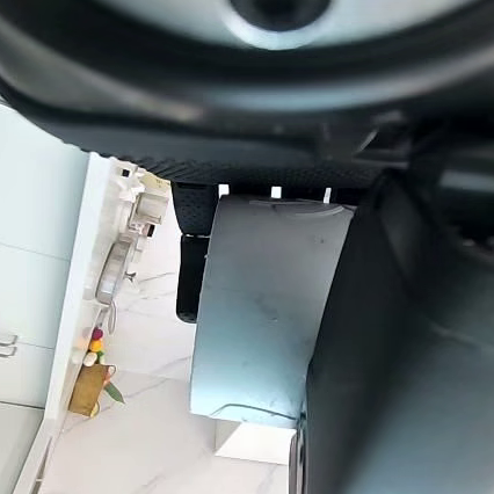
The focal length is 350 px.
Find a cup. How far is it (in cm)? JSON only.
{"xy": [263, 305], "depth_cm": 9.9}
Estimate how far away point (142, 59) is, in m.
0.05
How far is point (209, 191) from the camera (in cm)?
13.3
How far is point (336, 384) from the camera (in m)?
0.07
